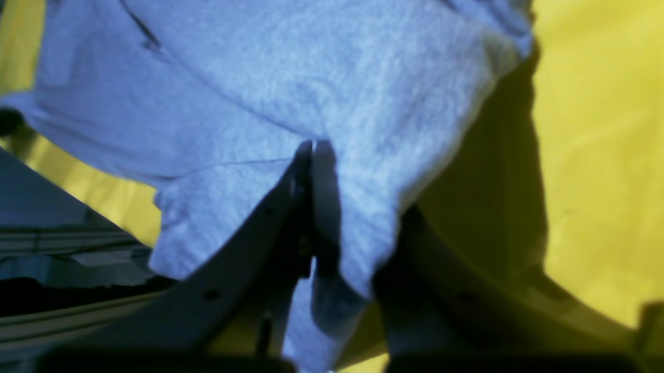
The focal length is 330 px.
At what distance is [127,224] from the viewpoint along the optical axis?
308 mm

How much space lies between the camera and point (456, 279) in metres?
0.064

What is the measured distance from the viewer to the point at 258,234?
76 millimetres

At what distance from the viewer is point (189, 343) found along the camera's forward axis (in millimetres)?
50

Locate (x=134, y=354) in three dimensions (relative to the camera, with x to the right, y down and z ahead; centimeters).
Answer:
(-2.4, 2.1, 4.1)

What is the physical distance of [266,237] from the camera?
0.075 meters

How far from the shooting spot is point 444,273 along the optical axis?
6.6 cm

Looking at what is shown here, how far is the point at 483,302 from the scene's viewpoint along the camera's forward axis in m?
0.058

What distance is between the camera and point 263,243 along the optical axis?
73 millimetres

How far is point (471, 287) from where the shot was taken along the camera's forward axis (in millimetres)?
62
